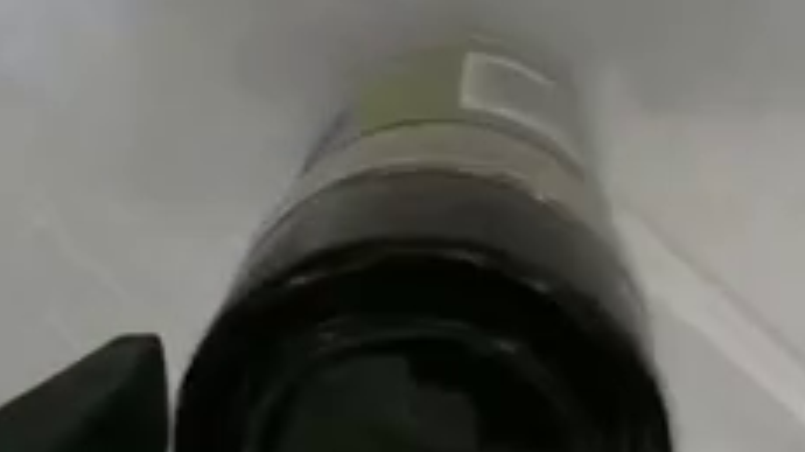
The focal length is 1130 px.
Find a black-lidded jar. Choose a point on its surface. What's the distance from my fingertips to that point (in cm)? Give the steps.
Where the fingertips would meet: pixel (524, 397), depth ≈ 10.9 cm
Black-lidded jar: pixel (421, 404), depth ≈ 9.5 cm
Ahead = object depth − fingertip depth = 9.5 − 10.9 = -1.4 cm
Right of the fingertips ≈ -1.0 cm
Down from the fingertips ≈ -0.2 cm
Distance = √(ahead² + right² + down²) = √((-1.4)² + (-1.0)² + (-0.2)²) = 1.7 cm
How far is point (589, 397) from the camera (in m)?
0.094
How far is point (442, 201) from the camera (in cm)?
10.2
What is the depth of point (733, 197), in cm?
19.8
